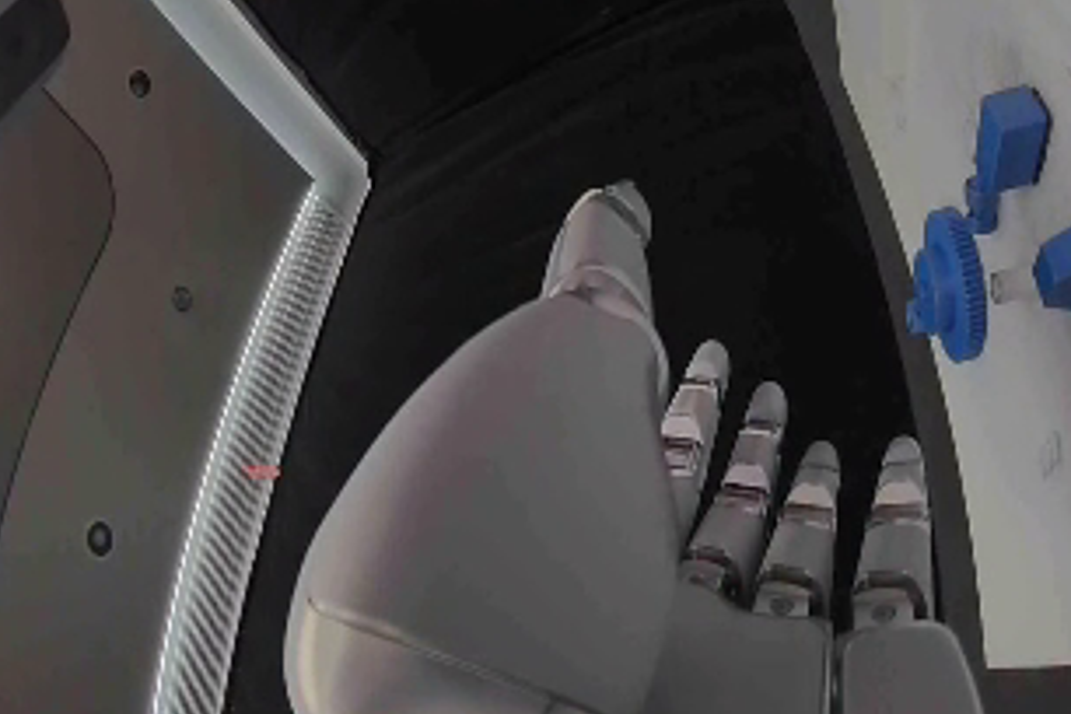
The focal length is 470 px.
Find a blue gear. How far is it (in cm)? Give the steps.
Pixel: (946, 306)
Opposite edges: (946, 208), (946, 351)
Span in the image = 351 - 208 = 143 px
True span ≈ 5.7 cm
Depth = focal length · true span / span in the image = 470 · 5.7 / 143 = 18.7 cm
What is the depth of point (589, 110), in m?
1.124
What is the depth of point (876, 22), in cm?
22.0
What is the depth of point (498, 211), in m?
1.120
